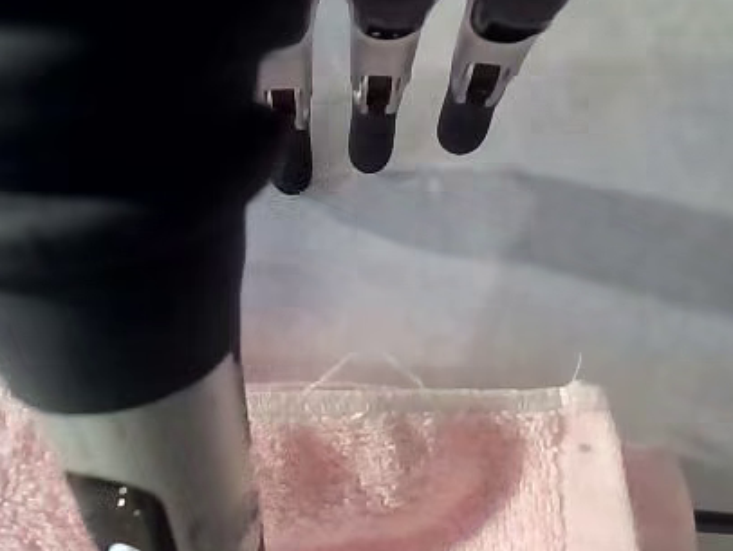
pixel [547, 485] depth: 17.6 centimeters
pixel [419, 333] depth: 19.0 centimeters
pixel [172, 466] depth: 6.2 centimeters
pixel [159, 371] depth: 5.4 centimeters
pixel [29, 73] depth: 3.9 centimeters
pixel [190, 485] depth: 6.5 centimeters
